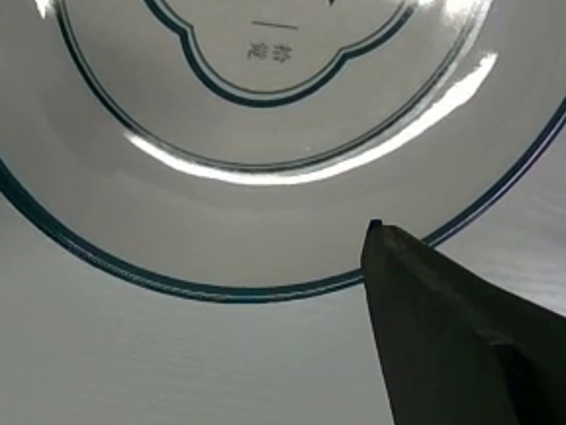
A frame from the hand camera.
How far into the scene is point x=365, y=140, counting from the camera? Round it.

It's roughly 22 cm from the lens.

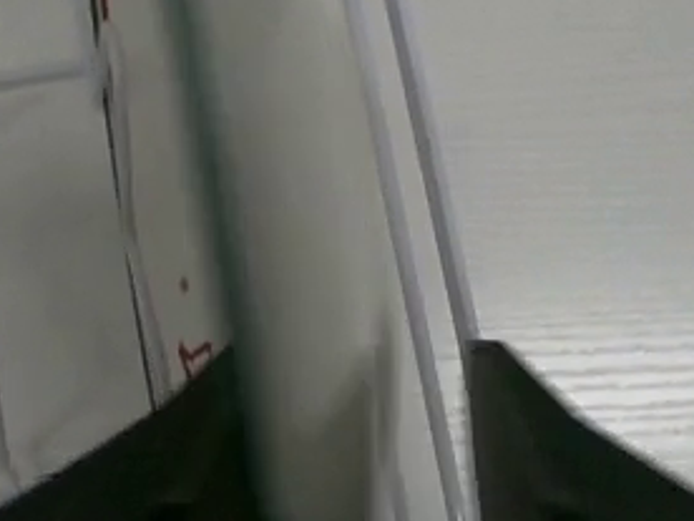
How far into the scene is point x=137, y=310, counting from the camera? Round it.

It's roughly 26 cm from the lens.

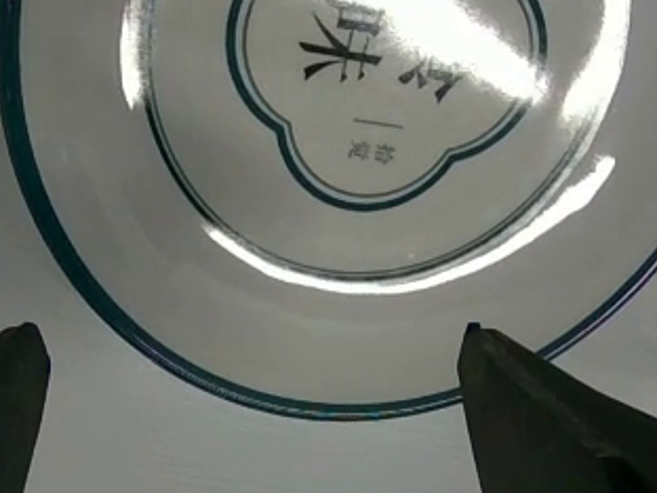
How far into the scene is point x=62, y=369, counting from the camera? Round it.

It's roughly 20 cm from the lens.

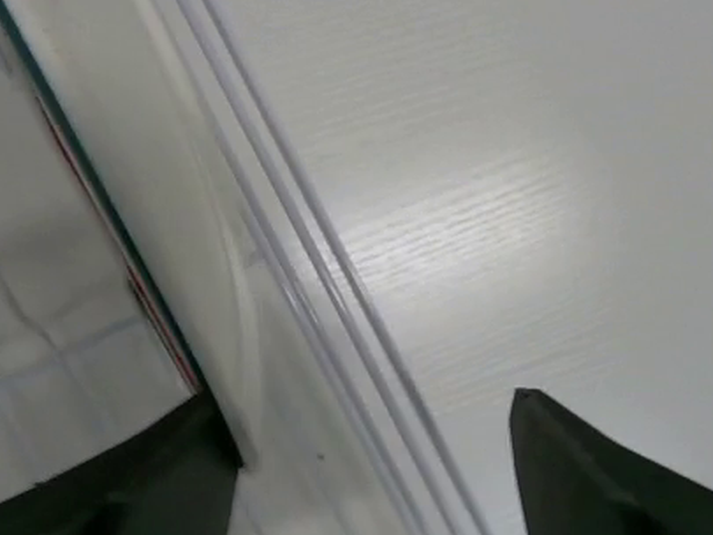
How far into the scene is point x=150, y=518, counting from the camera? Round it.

It's roughly 9 cm from the lens.

